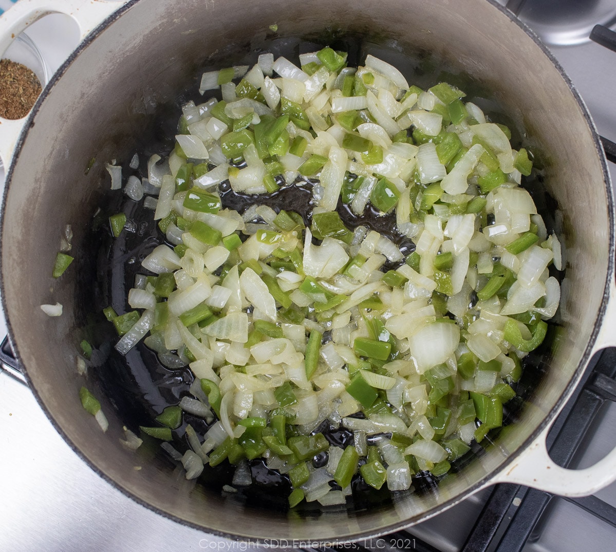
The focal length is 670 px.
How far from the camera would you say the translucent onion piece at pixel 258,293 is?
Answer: Its depth is about 30.7 centimetres.
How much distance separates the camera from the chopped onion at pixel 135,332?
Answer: 31.9 centimetres or so.
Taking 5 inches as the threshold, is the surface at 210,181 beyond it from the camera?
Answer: Yes.
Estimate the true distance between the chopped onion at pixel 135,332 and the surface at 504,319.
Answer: The distance is about 17.1 centimetres.
